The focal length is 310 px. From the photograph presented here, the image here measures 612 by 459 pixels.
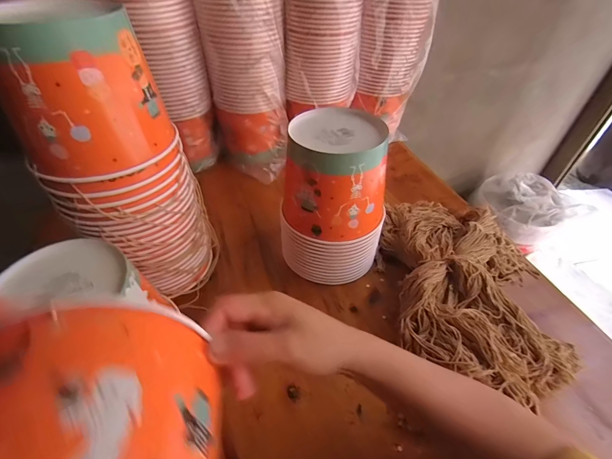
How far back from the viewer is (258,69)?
0.604 metres

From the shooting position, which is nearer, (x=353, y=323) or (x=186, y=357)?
(x=186, y=357)

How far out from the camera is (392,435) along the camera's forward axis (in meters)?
0.359

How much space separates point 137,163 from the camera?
34.2 centimetres

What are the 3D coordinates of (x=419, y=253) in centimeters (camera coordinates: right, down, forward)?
(17.9, 3.9, 49.0)

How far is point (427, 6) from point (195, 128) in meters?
0.538

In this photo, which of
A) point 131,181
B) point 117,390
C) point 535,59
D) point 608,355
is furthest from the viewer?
point 535,59

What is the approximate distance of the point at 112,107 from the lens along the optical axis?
30.5 cm

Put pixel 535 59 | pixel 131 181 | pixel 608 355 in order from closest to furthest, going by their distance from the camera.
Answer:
pixel 131 181 < pixel 608 355 < pixel 535 59

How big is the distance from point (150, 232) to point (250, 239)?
0.700 ft

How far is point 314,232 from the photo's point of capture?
438 millimetres

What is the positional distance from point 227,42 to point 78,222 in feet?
1.351

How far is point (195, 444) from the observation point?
15.8cm

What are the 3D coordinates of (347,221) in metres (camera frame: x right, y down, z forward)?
(0.057, -0.011, 0.422)

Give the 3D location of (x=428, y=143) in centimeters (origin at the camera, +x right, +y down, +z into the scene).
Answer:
(46.9, -32.7, 119.9)

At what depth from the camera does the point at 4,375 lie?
0.136 meters

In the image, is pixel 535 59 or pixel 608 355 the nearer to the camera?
pixel 608 355

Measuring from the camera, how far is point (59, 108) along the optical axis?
0.926ft

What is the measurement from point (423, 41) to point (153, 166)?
638mm

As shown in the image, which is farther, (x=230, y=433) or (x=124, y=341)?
(x=230, y=433)

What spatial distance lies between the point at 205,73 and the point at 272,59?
14.3cm

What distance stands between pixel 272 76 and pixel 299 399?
0.569 meters

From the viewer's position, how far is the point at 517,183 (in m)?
1.140
